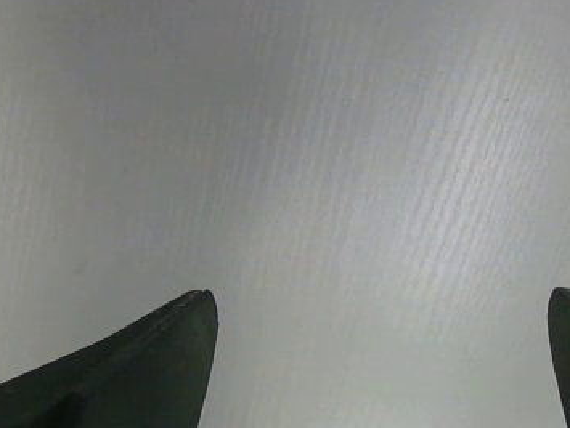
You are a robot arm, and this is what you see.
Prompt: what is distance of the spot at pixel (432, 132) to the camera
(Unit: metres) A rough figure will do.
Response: Approximately 0.24 m

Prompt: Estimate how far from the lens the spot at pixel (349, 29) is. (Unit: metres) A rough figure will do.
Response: Approximately 0.22 m

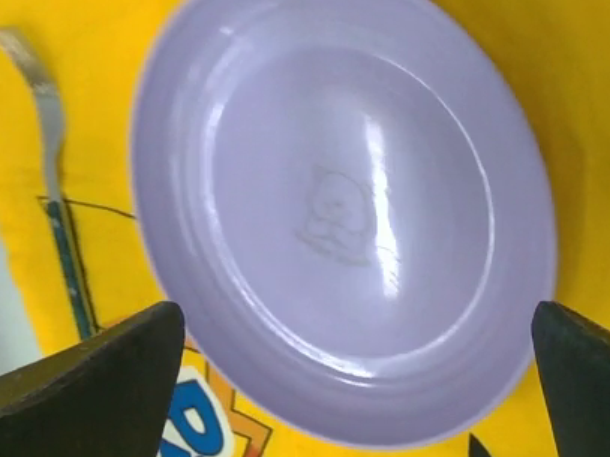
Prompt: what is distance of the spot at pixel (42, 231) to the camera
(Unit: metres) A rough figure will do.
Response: Approximately 0.40 m

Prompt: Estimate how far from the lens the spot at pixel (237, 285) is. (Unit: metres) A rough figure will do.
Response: Approximately 0.30 m

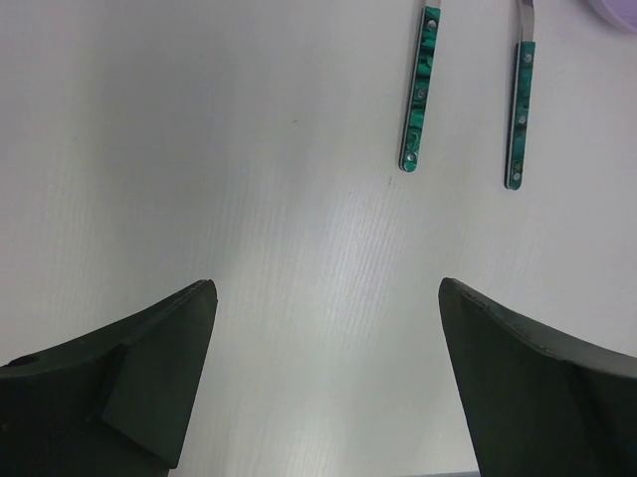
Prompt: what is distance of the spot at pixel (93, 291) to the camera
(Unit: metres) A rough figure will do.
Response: Approximately 0.26 m

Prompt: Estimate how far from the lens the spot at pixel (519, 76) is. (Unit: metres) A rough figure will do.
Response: Approximately 0.30 m

